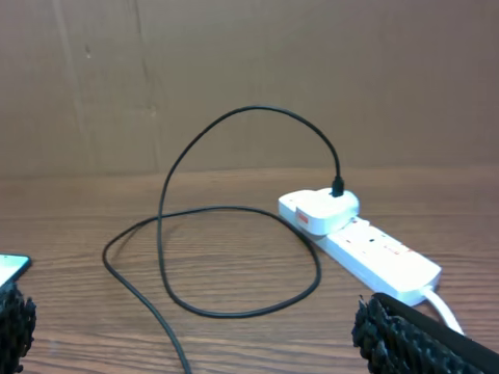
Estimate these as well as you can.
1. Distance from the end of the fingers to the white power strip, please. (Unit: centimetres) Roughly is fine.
approximately 30 cm
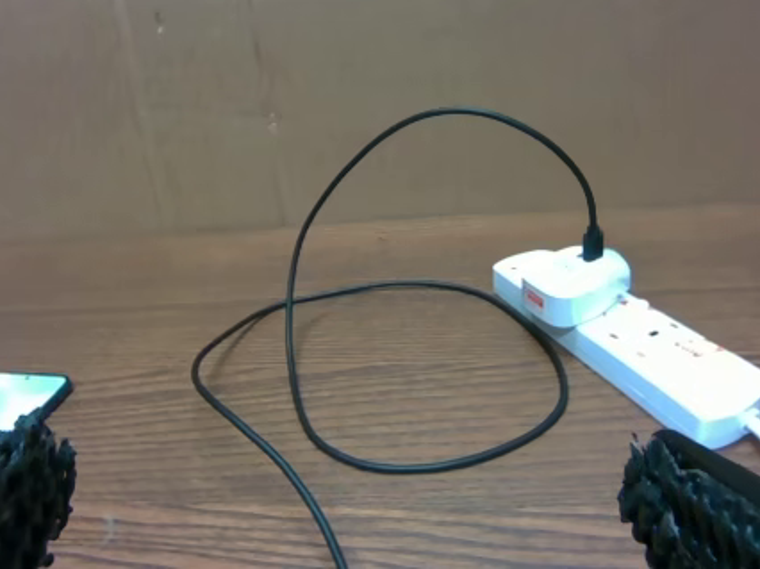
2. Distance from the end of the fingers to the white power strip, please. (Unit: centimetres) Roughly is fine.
approximately 30 cm
